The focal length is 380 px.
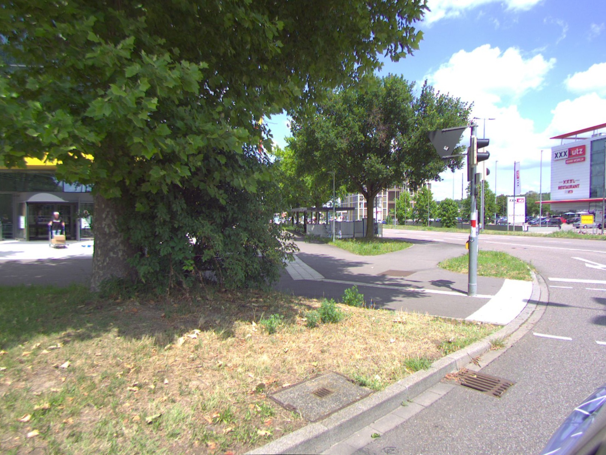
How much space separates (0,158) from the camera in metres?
3.51

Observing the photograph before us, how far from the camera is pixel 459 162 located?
25405 mm

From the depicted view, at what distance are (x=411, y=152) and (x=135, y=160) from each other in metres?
19.6

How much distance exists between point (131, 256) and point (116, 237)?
1.22 ft

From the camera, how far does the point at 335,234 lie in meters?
31.3

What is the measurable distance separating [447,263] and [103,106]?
39.7 feet

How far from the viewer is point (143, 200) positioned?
5.04 m

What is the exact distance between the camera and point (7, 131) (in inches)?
140

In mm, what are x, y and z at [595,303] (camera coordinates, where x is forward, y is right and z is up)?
(7311, 5453, -1364)

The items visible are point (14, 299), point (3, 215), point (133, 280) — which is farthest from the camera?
point (3, 215)

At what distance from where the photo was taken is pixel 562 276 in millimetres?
10785

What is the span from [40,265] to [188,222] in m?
11.8

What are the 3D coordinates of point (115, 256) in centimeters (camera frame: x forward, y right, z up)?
(568, -289, -44)

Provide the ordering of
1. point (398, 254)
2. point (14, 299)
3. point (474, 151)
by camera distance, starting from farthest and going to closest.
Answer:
point (398, 254)
point (474, 151)
point (14, 299)

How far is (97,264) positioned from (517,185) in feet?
228

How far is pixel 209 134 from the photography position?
4.39 meters

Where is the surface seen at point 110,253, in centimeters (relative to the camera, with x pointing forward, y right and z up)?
(564, -296, -38)

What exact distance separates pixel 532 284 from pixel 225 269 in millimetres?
7650

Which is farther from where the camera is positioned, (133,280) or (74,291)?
(74,291)

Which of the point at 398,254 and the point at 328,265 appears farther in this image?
the point at 398,254

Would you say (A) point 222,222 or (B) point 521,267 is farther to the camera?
(B) point 521,267

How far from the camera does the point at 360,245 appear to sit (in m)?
22.2

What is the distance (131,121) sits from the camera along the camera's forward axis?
4.27 meters
